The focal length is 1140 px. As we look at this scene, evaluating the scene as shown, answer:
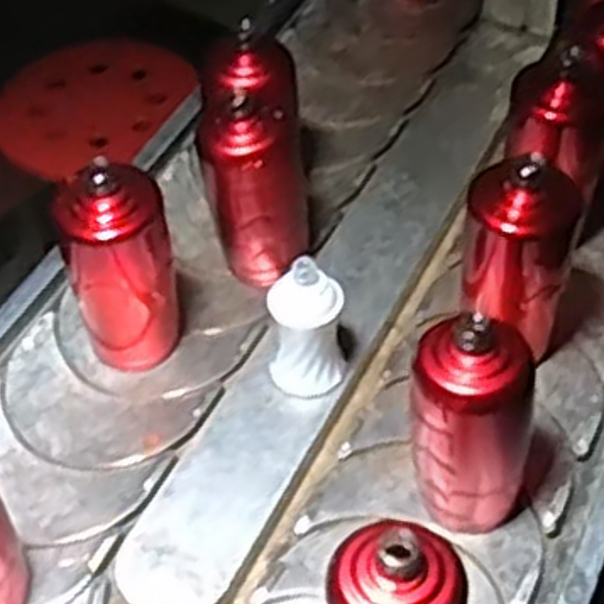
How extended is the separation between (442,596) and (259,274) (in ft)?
1.46

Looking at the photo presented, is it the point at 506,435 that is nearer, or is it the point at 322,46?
the point at 506,435

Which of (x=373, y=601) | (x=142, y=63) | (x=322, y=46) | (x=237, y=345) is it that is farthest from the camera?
(x=142, y=63)

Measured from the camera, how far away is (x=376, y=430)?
2.974ft

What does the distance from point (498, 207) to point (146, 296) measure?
288mm

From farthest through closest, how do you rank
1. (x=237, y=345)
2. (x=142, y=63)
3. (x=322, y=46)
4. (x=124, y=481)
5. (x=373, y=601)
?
(x=142, y=63), (x=322, y=46), (x=237, y=345), (x=124, y=481), (x=373, y=601)

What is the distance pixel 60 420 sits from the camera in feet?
3.05

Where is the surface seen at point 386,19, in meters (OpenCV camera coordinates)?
(0.099, -0.330, 1.330)

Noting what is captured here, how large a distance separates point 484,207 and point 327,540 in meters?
0.27

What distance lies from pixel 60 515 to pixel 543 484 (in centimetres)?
37.5

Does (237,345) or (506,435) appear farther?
(237,345)

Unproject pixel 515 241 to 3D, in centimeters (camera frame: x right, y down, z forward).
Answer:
(15.7, -4.5, 83.7)

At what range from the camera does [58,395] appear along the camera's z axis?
0.94m

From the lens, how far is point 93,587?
0.82 meters

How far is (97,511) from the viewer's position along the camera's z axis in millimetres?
864

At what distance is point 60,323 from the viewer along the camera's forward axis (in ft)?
3.24

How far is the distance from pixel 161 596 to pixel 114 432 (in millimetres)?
158

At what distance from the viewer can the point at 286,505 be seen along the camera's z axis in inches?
33.78

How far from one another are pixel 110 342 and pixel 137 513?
0.16 metres

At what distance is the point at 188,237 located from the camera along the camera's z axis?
1065 millimetres

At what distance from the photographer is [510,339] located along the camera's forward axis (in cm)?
74.4

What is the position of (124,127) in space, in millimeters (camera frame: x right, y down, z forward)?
(-257, -252, 1651)

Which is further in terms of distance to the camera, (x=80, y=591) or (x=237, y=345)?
(x=237, y=345)
